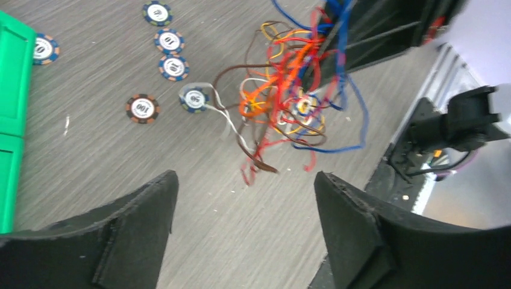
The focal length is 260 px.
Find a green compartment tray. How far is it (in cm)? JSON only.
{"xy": [16, 33], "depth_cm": 26.4}
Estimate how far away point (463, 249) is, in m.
0.049
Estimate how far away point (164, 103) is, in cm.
34.8
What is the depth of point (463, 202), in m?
0.537
